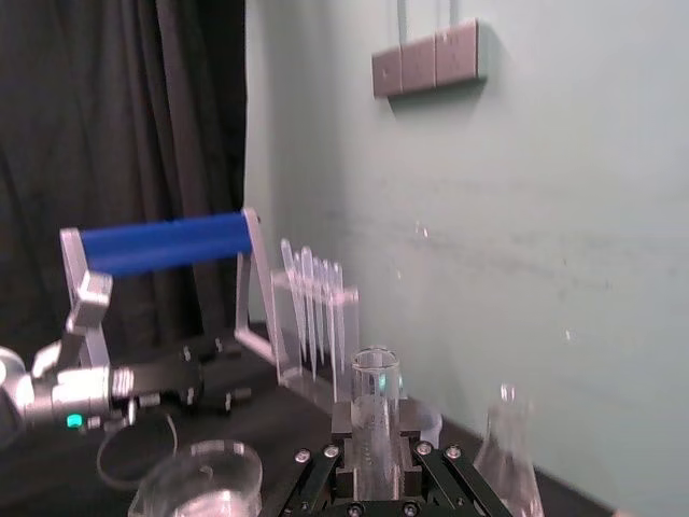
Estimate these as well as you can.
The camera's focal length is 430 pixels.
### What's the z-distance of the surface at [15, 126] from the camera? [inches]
41.0 inches

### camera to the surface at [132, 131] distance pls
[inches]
43.4 inches

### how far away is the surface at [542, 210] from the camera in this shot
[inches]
28.3 inches

